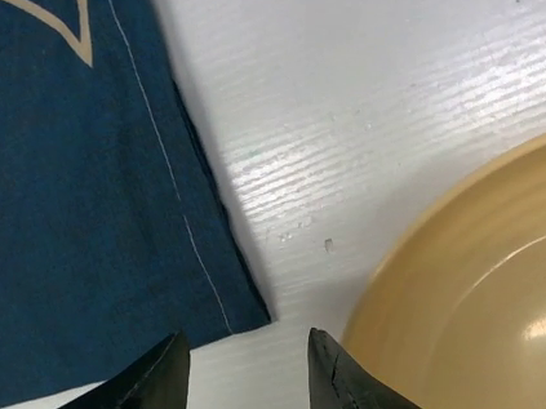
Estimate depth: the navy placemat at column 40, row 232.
about 0.232 m
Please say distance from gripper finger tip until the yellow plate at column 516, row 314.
about 0.090 m
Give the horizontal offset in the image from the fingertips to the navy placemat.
left: 0.097 m
